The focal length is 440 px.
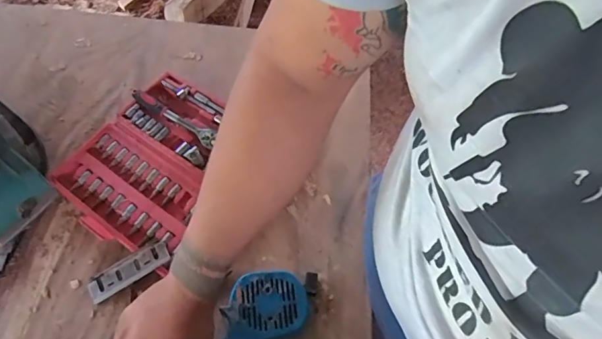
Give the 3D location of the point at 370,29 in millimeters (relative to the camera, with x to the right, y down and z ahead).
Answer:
(47, -99, 314)

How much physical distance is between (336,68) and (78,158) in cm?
46.0

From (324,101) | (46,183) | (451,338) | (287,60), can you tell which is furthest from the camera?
(46,183)

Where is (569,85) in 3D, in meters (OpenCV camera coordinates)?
(0.106, -0.034, 0.192)

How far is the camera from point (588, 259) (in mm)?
215

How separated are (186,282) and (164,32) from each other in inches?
22.00

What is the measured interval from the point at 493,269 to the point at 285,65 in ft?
0.712

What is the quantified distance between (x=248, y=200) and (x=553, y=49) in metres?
0.303

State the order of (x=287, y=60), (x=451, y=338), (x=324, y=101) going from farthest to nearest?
(x=324, y=101), (x=287, y=60), (x=451, y=338)

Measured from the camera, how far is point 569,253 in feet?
0.724

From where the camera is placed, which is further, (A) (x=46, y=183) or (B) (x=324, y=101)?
(A) (x=46, y=183)

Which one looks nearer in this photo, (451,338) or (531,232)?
(531,232)

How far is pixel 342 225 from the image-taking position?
0.627m

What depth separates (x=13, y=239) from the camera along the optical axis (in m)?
0.566

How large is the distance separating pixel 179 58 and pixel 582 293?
27.77 inches

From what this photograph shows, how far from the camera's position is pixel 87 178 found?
2.025 ft

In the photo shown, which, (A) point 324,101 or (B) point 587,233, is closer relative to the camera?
(B) point 587,233

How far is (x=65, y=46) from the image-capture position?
30.55 inches

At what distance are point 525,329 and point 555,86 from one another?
152mm

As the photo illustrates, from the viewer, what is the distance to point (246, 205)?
1.441ft

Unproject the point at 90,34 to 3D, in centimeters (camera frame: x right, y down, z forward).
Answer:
(-42.1, -26.9, 81.6)

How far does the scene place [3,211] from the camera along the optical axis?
54.3 cm

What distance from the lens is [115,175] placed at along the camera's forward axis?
0.626 metres
